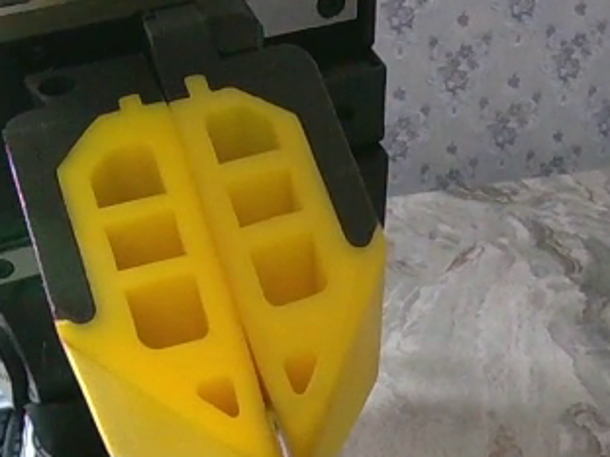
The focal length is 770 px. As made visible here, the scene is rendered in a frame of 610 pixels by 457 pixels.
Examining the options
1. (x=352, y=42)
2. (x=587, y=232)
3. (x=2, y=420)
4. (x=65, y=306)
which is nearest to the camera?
(x=65, y=306)

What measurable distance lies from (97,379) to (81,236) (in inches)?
0.85

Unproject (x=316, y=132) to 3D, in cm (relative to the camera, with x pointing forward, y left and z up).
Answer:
(12.9, -0.2, 1.5)

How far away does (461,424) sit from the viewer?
1.607ft

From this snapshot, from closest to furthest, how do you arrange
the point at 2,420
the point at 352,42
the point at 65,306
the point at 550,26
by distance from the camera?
1. the point at 65,306
2. the point at 352,42
3. the point at 2,420
4. the point at 550,26

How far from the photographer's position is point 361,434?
48.7 cm

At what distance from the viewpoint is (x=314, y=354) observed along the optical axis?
11.0 cm

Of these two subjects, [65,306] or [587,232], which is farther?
[587,232]

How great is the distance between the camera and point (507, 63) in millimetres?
759

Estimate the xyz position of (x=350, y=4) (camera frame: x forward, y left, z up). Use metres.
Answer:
(0.164, -0.009, 0.045)

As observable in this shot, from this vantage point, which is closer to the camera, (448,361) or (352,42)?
(352,42)

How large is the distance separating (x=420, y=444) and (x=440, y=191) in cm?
32.4

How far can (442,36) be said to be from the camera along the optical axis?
732 mm

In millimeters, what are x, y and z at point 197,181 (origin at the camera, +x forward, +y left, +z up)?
(121, 17, 7)

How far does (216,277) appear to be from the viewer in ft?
0.37

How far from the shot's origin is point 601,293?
60.3 cm

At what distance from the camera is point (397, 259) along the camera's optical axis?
0.65 m

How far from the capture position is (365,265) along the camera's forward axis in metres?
0.12

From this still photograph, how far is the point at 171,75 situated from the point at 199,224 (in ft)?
0.10

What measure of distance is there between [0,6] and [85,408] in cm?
33.2

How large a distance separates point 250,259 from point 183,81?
0.116 ft

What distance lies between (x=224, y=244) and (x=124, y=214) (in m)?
0.02
